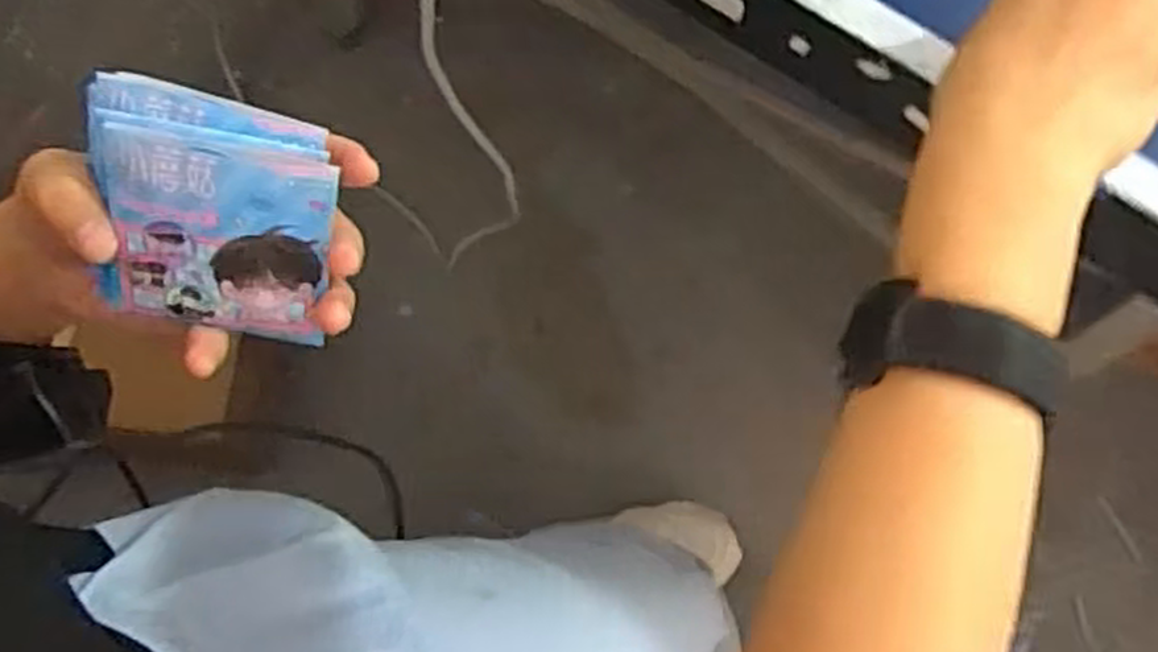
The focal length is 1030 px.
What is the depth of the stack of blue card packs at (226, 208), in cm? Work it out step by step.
Opposite edges: (96, 71), (322, 344)
Physical size ≈ 11.2 cm
Size in pixels = sqrt((322 - 96)^2 + (344 - 71)^2) = 354 px
Distance = focal length * physical size / size in pixels = 1030 * 11.2 / 354 = 32.6 cm
